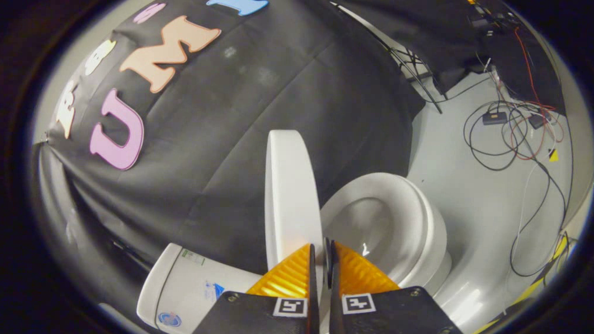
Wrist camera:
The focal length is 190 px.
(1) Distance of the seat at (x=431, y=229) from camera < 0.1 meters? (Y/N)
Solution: N
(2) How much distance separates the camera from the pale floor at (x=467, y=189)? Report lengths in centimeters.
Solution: ~50.2 centimeters
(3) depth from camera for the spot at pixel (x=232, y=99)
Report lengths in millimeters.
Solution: ~628 millimeters
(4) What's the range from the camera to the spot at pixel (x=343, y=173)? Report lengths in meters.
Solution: ~0.758 meters
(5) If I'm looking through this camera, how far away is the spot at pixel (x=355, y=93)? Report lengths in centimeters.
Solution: ~69.6 centimeters
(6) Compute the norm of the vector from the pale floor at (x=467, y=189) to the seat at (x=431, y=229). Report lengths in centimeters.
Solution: ~52.2 centimeters
